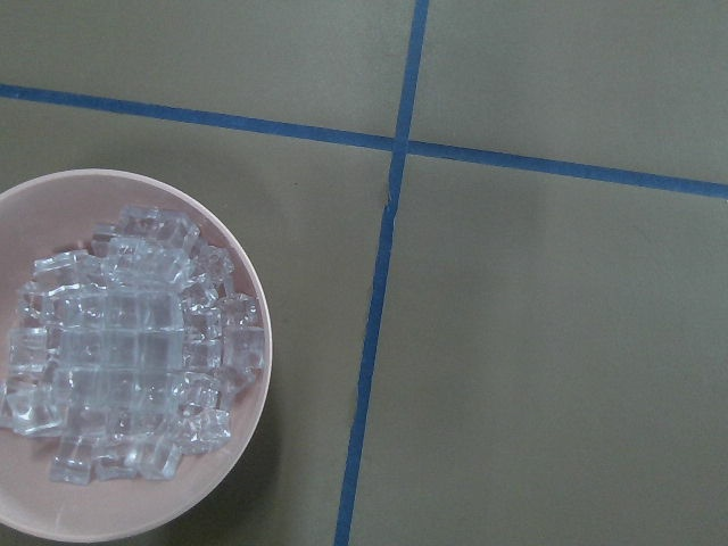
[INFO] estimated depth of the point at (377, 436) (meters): 0.377
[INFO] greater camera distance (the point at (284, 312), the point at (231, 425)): point at (284, 312)
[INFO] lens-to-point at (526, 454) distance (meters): 0.375
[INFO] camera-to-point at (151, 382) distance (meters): 0.328
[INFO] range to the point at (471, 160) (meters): 0.388
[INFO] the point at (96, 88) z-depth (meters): 0.395
